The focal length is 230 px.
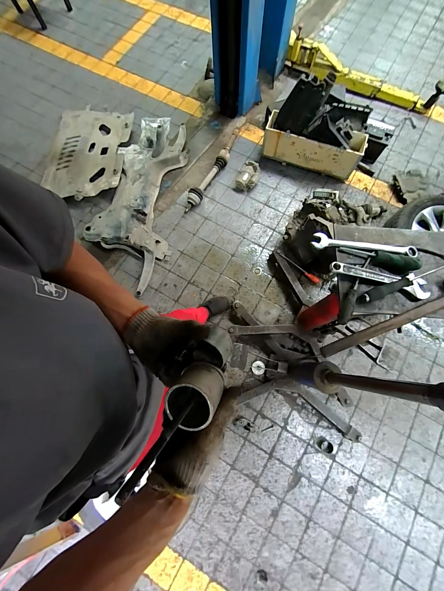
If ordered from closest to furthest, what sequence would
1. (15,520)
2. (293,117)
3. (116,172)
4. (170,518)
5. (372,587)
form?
(15,520)
(170,518)
(372,587)
(293,117)
(116,172)

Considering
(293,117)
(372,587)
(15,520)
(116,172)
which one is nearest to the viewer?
(15,520)

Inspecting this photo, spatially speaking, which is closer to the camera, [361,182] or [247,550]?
[247,550]

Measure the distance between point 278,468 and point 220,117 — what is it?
2424 mm

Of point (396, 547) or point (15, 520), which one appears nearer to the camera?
point (15, 520)

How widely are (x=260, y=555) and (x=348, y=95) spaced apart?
308.9 cm

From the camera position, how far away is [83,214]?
64.53 inches

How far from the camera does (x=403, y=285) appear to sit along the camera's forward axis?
21.74 inches

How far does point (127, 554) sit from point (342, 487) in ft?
4.520

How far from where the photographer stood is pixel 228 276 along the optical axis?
58.95 inches

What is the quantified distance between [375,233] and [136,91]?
2381 millimetres

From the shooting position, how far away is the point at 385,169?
65.41 inches

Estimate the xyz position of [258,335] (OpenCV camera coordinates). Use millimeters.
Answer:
(218, 234, 1329)

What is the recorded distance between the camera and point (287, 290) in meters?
1.487

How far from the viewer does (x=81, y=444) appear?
0.312 metres

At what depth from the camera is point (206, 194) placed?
5.458 feet

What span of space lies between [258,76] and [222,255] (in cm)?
143.8

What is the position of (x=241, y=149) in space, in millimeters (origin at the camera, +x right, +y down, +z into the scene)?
(152, -1106, 1747)

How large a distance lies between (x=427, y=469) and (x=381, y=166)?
6.279ft

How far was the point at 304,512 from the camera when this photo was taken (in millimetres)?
1152

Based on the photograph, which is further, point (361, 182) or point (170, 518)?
point (361, 182)

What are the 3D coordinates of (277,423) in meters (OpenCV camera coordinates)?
(0.310, 0.714, 1.259)

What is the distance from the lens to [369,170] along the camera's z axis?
5.401 ft
